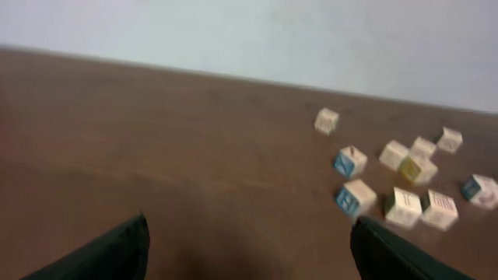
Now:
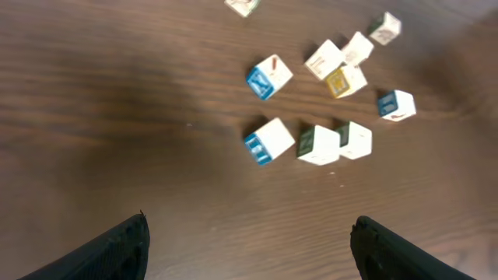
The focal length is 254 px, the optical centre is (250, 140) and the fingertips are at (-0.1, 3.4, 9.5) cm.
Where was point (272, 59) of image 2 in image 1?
[350, 148]
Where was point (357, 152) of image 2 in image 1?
[443, 217]
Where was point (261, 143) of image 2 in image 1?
[348, 192]
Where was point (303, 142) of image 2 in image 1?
[387, 204]
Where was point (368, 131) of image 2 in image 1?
[449, 198]
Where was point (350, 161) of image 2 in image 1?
[442, 232]
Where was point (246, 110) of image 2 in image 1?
[334, 182]
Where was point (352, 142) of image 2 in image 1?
[434, 205]
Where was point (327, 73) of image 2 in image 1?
[399, 162]
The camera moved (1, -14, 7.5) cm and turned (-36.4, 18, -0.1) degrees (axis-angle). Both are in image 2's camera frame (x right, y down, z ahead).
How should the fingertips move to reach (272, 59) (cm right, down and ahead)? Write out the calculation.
In image 1: (350, 148)
Lens distortion: small
Corrected for the turn = (350, 148) rotated by (36.4, -18, 0.1) degrees = (274, -30)
Parallax in y = -30 − 59 = -89 px
Pixels from centre = -30 − 140 = -170 px
Depth = (focal length × move down − pixels from centre × move ahead) ÷ parallax = (254 × (-14) − (-170) × 7.5) ÷ (-89) = (-3556 − (-1275)) ÷ (-89) = -2281 ÷ (-89) = 25.6 cm
Right of the camera = (x − centre x) × depth ÷ focal length = (272 − 250) × 25.6 ÷ 254 = 2.2 cm
Down from the camera = (y − centre y) × depth ÷ focal length = (59 − 140) × 25.6 ÷ 254 = -8.2 cm
Offset = (right, down, depth) − fingertips = (2.2, -8.2, 25.6) − (-0.1, 3.4, 9.5) = (2.3, -11.6, 16.1) cm
Between the fingers? no
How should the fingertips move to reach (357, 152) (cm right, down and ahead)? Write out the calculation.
In image 1: (443, 217)
Lens distortion: small
Corrected for the turn = (443, 217) rotated by (36.4, -18, 0.1) degrees = (339, 50)
Parallax in y = 50 − 152 = -102 px
Pixels from centre = 50 − 140 = -90 px
Depth = (focal length × move down − pixels from centre × move ahead) ÷ parallax = (254 × (-14) − (-90) × 7.5) ÷ (-102) = (-3556 − (-675)) ÷ (-102) = -2881 ÷ (-102) = 28.2 cm
Right of the camera = (x − centre x) × depth ÷ focal length = (357 − 250) × 28.2 ÷ 254 = 11.9 cm
Down from the camera = (y − centre y) × depth ÷ focal length = (152 − 140) × 28.2 ÷ 254 = 1.3 cm
Offset = (right, down, depth) − fingertips = (11.9, 1.3, 28.2) − (-0.1, 3.4, 9.5) = (12.0, -2.1, 18.7) cm
Between the fingers? no
